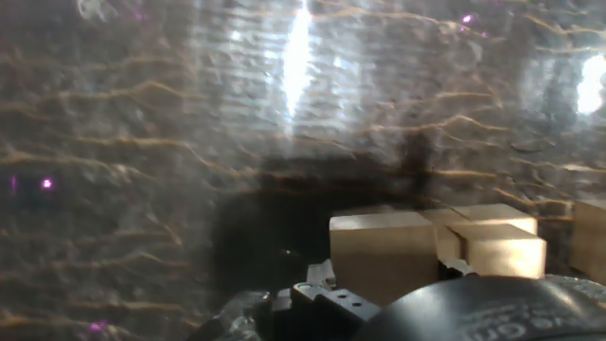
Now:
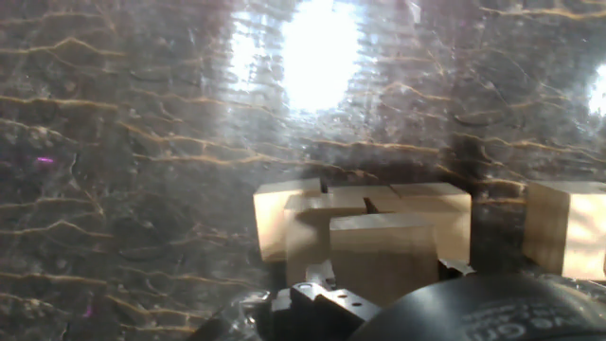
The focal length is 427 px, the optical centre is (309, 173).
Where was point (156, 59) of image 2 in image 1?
[234, 99]
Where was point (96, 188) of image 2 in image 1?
[176, 222]
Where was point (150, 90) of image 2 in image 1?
[228, 128]
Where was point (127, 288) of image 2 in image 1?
[207, 313]
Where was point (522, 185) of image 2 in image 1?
[570, 204]
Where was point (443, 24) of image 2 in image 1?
[501, 61]
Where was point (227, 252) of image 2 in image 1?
[301, 276]
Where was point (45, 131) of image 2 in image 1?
[127, 169]
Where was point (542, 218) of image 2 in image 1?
[591, 235]
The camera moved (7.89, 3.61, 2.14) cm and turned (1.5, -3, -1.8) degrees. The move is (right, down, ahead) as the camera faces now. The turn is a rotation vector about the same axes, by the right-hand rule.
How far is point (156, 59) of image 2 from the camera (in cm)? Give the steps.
Same point in image 1: (234, 99)
Lens distortion: small
Without the rotation = (234, 99) rotated by (-1.5, 3, 1.8) degrees = (259, 109)
Parallax in x = 259 - 156 = 103 px
Pixels from centre = 259 - 309 = -50 px
Depth = (focal length · move right - pixels from centre · move ahead) / parallax = (427 · 7.89 - (-50) · 2.14) / 103 = (3369.03 - (-107)) / 103 = 3476.03 / 103 = 33.7 cm
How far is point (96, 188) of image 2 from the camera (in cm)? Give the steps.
Same point in image 1: (176, 222)
Lens distortion: small
Without the rotation = (176, 222) rotated by (-1.5, 3, 1.8) degrees = (198, 229)
Parallax in x = 198 - 96 = 102 px
Pixels from centre = 198 - 309 = -111 px
Depth = (focal length · move right - pixels from centre · move ahead) / parallax = (427 · 7.89 - (-111) · 2.14) / 102 = (3369.03 - (-237.54)) / 102 = 3606.57 / 102 = 35.4 cm
